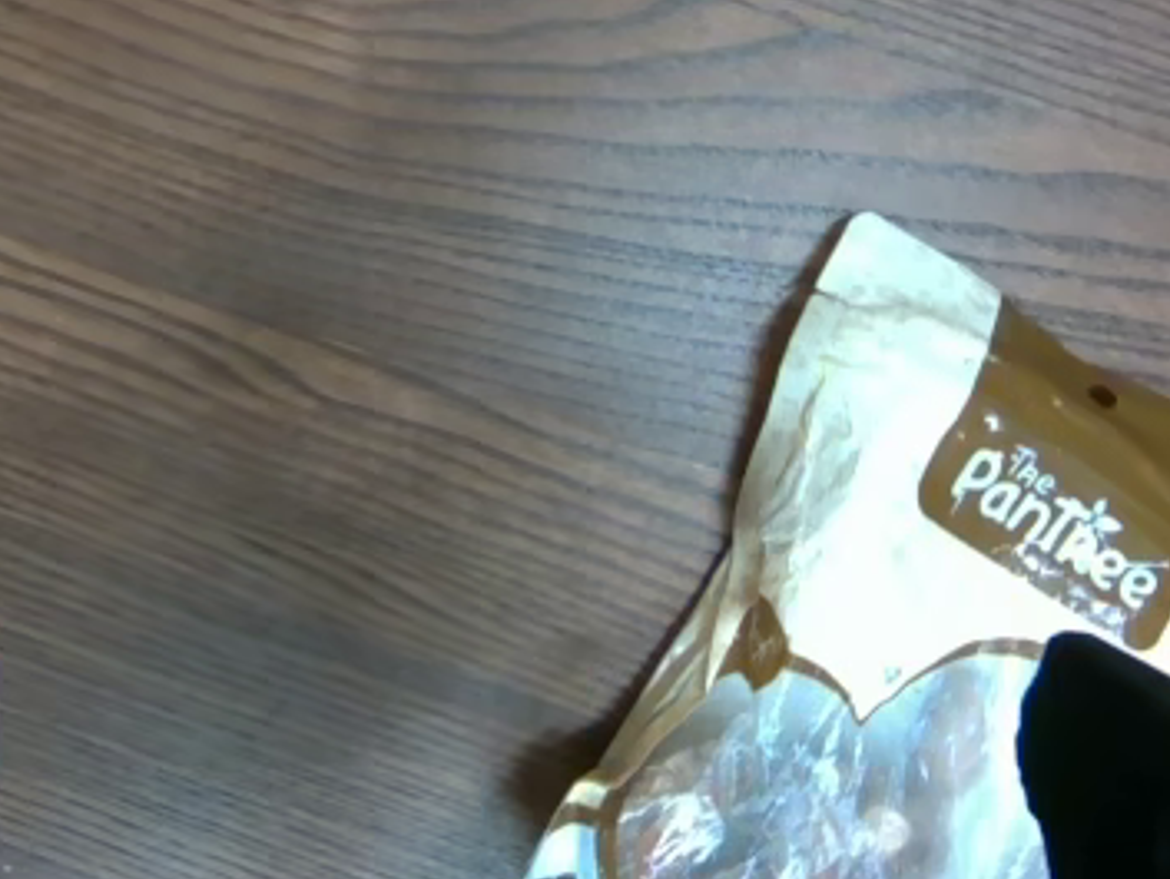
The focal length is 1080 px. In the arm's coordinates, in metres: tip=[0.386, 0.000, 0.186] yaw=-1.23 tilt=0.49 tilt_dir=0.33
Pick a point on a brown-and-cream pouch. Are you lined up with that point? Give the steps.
Brown-and-cream pouch: at (992, 502)
Going straight down, the gripper lands at: (477, 455)
Offset right in the image ~ 0.125 m
Offset up in the image ~ -0.008 m
Image right, in the arm's axes = (cos(yaw), sin(yaw)) = (cos(-1.23), sin(-1.23)) = (0.334, -0.942)
Image up, in the arm's axes = (-sin(yaw), cos(yaw)) = (0.942, 0.334)
Move = offset right * image right + offset up * image up = 0.125 * (0.334, -0.942) + (-0.008) * (0.942, 0.334) = (0.034, -0.120) m
Goal = tip + move = (0.386, 0.000) + (0.034, -0.120) = (0.420, -0.120) m
Distance to move = sqrt(0.034**2 + (-0.120)**2) = 0.125 m
Lined up (within 0.02 m)? 0.125 >= 0.02, so no
